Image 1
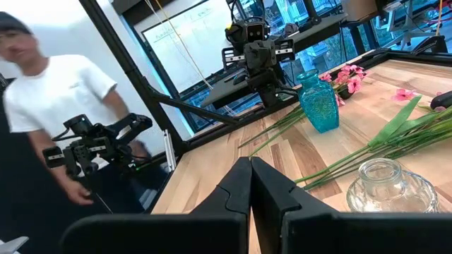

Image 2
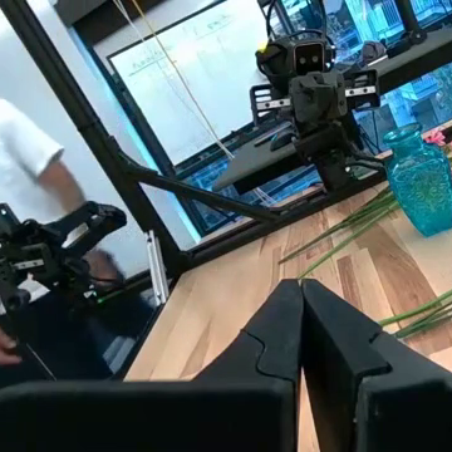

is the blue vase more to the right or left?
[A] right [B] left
A
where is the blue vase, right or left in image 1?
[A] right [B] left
A
